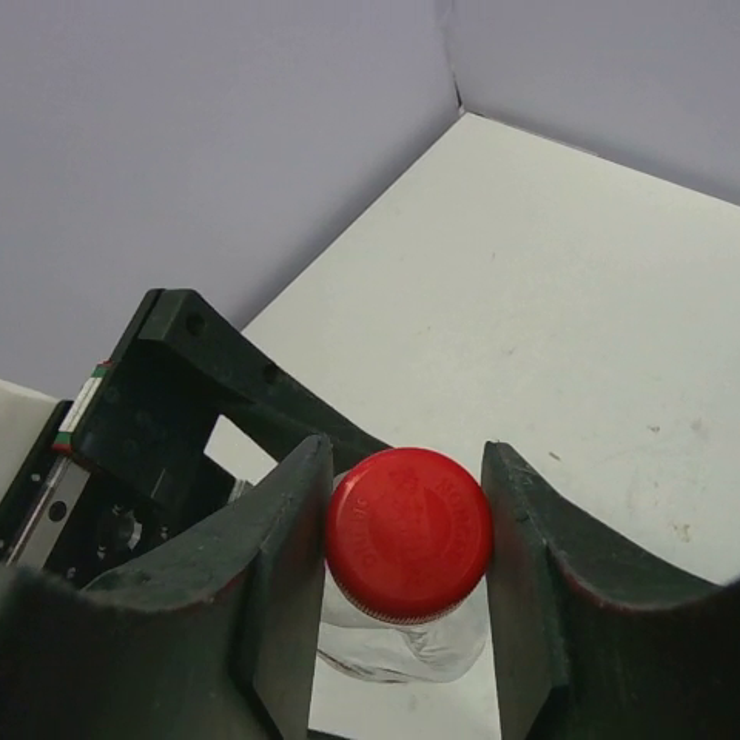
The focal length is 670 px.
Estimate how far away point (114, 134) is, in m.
0.59
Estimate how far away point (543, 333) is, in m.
0.69
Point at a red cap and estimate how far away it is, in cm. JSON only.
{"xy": [407, 528], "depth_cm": 11.5}
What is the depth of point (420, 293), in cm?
75.6
